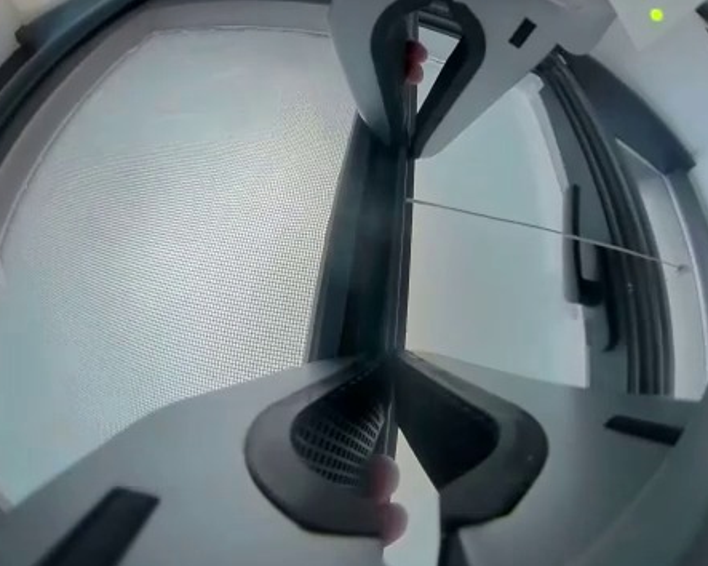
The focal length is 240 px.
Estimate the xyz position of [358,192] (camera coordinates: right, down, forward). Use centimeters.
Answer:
(0.2, -4.9, 12.4)

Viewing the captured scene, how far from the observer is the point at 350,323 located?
0.385 ft

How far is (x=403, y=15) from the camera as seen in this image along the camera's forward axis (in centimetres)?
6.6

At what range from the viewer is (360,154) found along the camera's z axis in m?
0.128

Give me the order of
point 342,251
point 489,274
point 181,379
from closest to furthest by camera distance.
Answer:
point 342,251, point 181,379, point 489,274

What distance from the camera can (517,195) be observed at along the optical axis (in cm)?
23.1

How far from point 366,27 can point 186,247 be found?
0.662 feet

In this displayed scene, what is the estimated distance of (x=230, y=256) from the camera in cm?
18.7

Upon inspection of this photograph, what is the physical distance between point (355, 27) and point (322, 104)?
189mm

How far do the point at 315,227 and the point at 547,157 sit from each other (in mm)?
341

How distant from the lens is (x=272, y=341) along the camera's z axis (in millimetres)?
177

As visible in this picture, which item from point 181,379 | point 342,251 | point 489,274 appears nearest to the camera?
point 342,251

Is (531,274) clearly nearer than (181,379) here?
No

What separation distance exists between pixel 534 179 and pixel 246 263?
34.1 centimetres

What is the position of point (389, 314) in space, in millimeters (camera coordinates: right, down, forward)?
(17, 16, 118)

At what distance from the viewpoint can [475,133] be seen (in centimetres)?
24.8

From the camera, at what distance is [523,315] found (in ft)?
0.654

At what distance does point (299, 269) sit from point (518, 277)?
0.675 ft

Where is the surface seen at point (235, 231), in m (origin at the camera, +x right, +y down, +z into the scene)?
(-0.100, -0.041, 0.192)

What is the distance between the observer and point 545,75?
23.7cm

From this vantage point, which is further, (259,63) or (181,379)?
(259,63)

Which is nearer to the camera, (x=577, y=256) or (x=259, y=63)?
(x=577, y=256)

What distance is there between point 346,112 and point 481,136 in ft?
0.587
